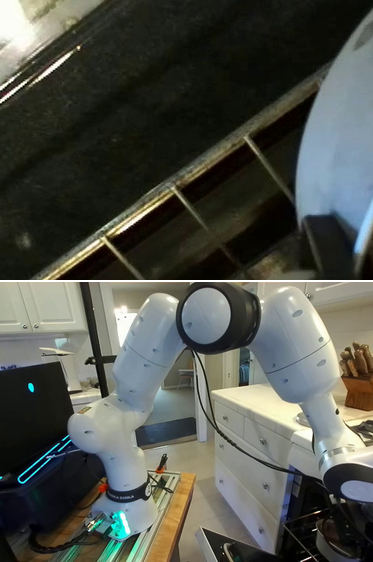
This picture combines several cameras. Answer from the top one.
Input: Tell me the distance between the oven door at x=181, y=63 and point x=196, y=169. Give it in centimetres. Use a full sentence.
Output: The oven door at x=181, y=63 and point x=196, y=169 sit about 16.7 centimetres from each other.
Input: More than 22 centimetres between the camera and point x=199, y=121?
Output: yes
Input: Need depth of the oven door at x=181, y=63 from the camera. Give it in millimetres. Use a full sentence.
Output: The camera sees the oven door at x=181, y=63 at a depth of 446 millimetres.
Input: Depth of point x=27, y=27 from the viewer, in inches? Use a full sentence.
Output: Point x=27, y=27 appears at a camera distance of 16.1 inches.
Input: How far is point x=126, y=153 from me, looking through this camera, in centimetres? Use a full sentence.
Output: From where the picture was taken, point x=126, y=153 is about 49.0 centimetres away.
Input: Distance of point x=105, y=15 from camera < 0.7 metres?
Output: yes
